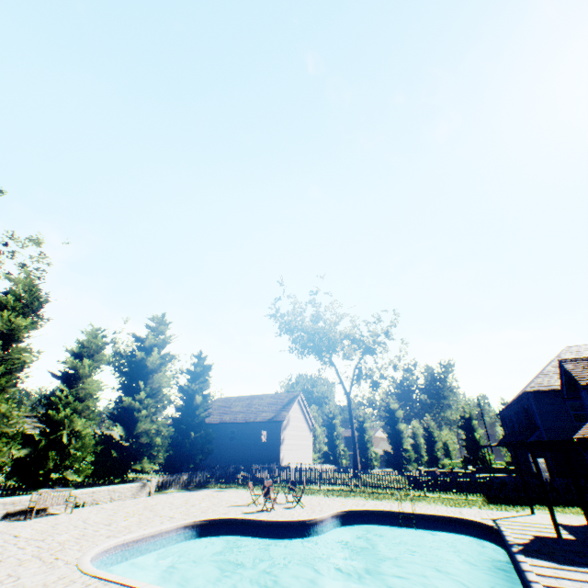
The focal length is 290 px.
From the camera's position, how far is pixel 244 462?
126 feet

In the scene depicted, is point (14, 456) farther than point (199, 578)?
Yes

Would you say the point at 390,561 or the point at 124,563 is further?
the point at 390,561

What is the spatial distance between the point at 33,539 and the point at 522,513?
21611 millimetres

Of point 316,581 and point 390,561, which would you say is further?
point 390,561

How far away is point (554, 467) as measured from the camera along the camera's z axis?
20844mm

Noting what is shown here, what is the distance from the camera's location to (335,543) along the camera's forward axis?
14508 millimetres

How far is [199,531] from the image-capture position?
1319cm

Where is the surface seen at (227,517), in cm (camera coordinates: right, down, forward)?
(-311, 1043, 1371)

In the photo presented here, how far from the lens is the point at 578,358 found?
14.6 metres

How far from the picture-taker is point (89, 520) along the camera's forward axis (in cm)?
1316

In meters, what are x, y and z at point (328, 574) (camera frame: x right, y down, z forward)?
(1.57, 12.81, 13.42)

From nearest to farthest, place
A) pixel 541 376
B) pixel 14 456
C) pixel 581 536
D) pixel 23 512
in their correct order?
pixel 581 536 → pixel 23 512 → pixel 14 456 → pixel 541 376

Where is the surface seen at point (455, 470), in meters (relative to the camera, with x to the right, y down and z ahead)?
(16.93, 18.57, 30.88)

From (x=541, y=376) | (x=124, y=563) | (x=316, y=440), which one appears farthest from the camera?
(x=316, y=440)

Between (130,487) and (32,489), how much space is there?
4918 mm

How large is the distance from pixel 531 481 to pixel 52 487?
30.1 metres

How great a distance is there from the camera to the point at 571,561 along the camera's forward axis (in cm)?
870

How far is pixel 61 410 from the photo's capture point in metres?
17.9

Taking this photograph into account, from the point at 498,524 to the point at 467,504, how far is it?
501 cm

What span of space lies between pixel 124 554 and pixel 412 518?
13.1 metres

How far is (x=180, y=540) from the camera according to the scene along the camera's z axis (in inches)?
494

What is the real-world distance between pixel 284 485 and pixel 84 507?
14.8m
